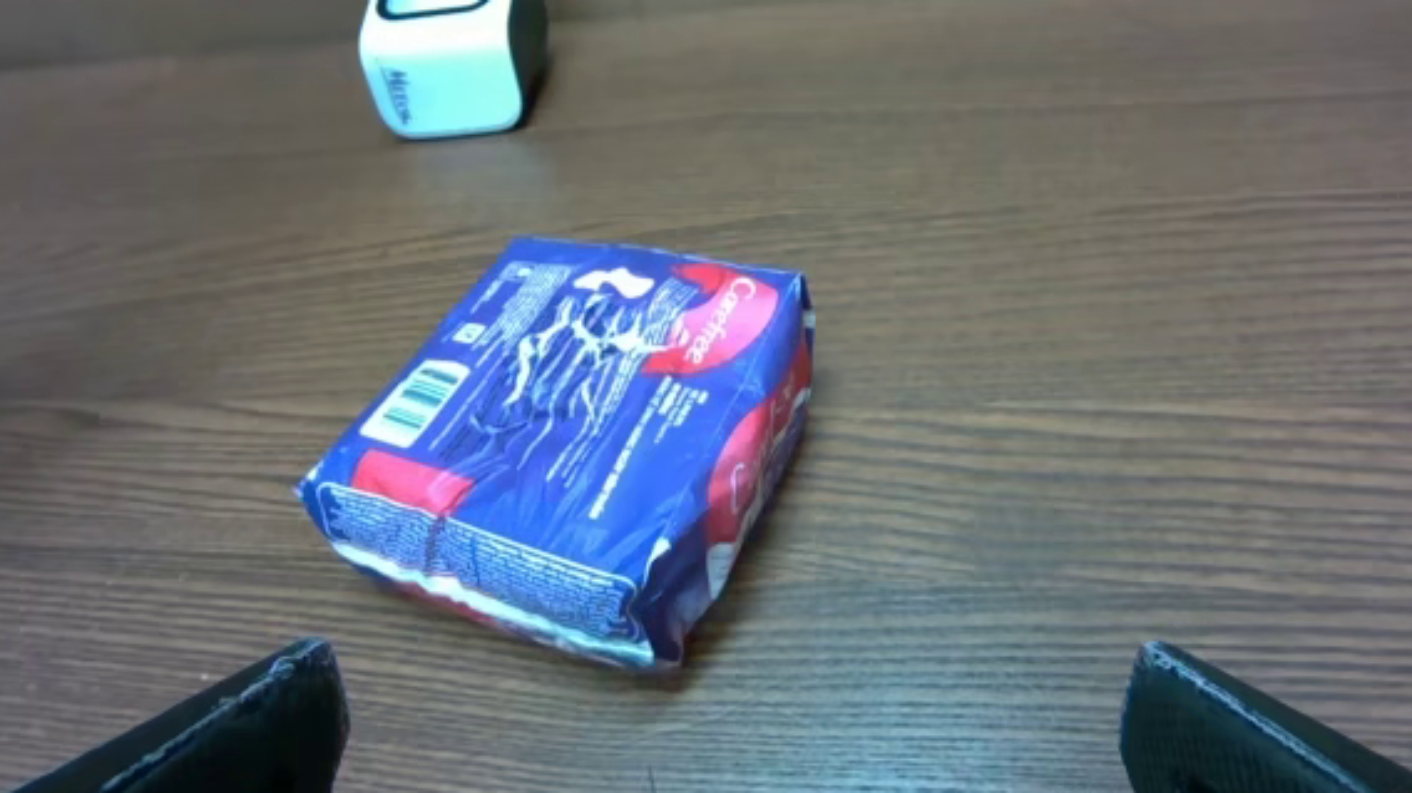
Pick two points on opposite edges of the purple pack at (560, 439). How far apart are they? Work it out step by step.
True span ≈ 12.9 cm
Endpoints: (473, 615), (654, 252)
Apparent span = sqrt((654 - 473)^2 + (615 - 252)^2) = 406 px
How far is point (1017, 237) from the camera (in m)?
0.35
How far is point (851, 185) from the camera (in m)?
0.39
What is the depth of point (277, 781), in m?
0.08
